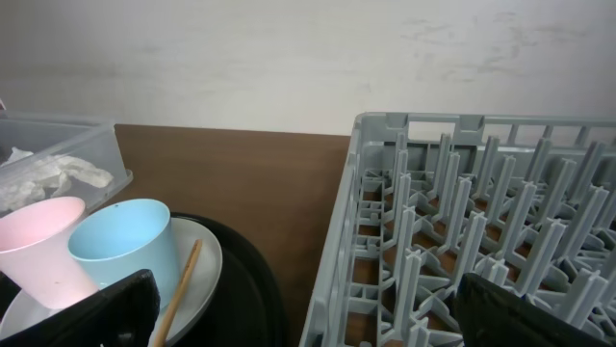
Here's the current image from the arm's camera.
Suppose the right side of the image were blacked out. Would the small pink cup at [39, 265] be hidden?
no

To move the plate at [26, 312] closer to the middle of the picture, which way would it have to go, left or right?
right

